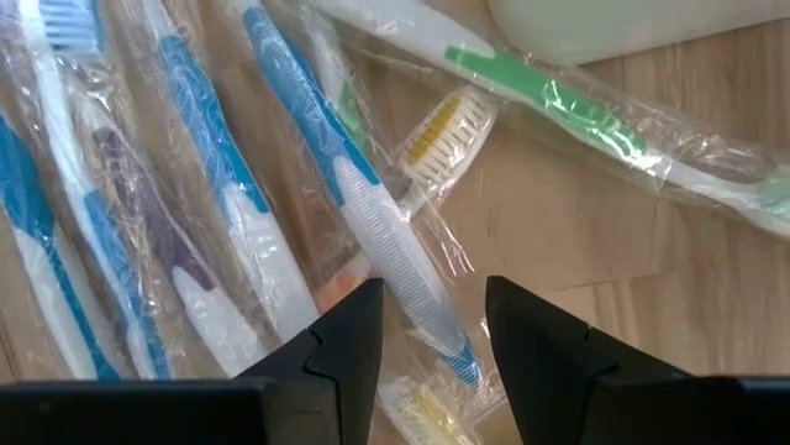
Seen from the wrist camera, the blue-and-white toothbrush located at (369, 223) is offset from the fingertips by 0.020 meters left.
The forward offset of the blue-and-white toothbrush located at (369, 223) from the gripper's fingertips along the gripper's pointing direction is 0.007 meters.
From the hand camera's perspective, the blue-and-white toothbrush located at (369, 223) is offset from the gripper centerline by 0.017 meters up.
